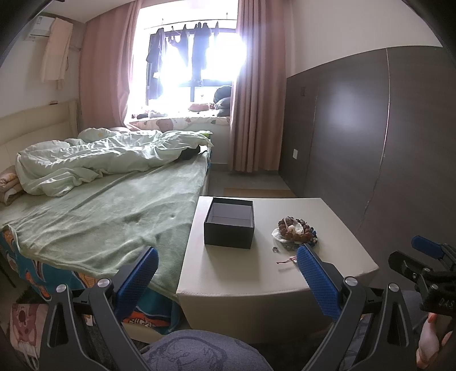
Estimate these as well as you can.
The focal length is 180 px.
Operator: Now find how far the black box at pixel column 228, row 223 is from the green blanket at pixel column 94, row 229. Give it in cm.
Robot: 37.5 cm
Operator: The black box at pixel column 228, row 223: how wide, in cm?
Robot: 10.9 cm
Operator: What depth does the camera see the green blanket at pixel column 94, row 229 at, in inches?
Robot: 14.8 in
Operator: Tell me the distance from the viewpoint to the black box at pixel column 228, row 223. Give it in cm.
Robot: 37.5 cm
